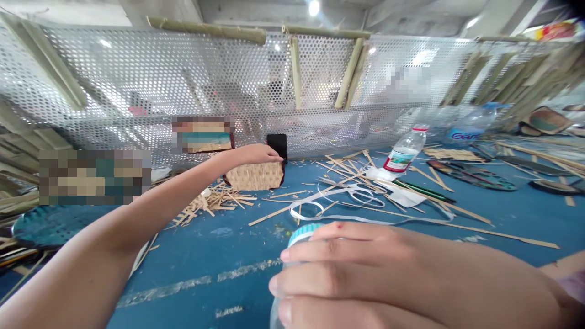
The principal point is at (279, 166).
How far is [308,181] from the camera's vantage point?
48.9cm

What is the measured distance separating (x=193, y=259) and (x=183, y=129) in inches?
17.71

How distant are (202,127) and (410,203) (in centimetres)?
67.3

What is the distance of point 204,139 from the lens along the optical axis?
472 mm

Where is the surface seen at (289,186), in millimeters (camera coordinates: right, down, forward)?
(34, 87, 470)

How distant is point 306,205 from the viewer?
39.4cm

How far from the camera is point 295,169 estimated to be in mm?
573

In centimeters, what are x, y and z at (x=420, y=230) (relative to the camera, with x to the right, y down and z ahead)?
(30.7, 18.5, 31.4)

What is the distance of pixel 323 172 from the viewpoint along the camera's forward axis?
1.747ft

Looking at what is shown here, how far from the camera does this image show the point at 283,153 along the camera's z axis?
58.7cm

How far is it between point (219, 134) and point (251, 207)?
12.97 inches

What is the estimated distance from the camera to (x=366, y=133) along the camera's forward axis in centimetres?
84.6

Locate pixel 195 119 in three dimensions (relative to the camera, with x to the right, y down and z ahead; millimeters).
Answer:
(-269, -201, 466)

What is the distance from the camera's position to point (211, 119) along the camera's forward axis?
18.89 inches

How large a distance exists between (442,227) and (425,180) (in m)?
0.225

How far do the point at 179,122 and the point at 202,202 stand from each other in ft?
1.096

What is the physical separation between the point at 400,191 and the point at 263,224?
0.398m

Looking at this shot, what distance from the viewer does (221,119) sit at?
493 mm
